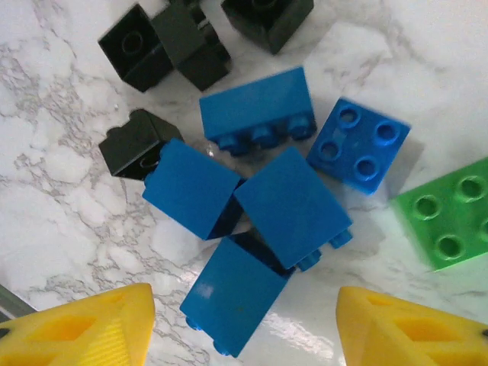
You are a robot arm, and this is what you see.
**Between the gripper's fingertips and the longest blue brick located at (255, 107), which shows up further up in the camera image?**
the longest blue brick located at (255, 107)

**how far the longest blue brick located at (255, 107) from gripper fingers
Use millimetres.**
approximately 77 millimeters

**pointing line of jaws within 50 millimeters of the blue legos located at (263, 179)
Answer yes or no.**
yes

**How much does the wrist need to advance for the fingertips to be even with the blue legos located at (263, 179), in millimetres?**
approximately 43 millimeters

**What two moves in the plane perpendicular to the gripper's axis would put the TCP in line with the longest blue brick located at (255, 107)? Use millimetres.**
right 4 millimeters, up 49 millimeters

